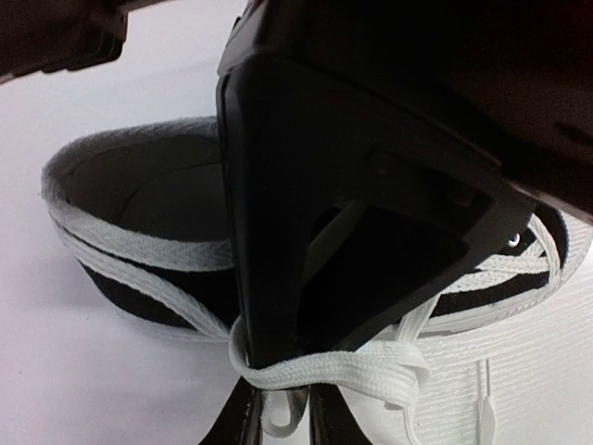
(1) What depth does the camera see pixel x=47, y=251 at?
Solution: 15.8 centimetres.
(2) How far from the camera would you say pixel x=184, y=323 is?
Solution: 9.0 centimetres.
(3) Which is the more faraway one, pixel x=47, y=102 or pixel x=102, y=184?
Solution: Pixel x=47, y=102.
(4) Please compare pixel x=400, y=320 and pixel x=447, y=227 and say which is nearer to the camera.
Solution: Pixel x=447, y=227.
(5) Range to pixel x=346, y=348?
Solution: 7.8 centimetres.
